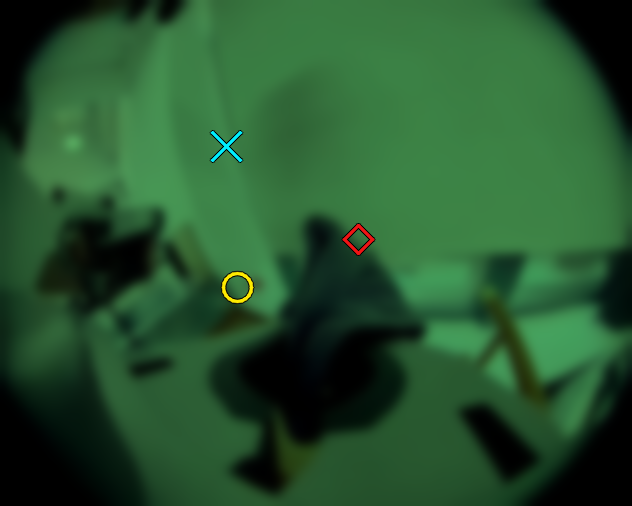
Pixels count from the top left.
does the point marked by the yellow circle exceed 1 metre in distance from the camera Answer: No
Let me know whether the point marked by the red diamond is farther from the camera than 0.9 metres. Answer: No
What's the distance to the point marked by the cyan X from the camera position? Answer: 0.461 metres
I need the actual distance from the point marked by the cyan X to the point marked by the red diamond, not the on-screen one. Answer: 0.604 metres
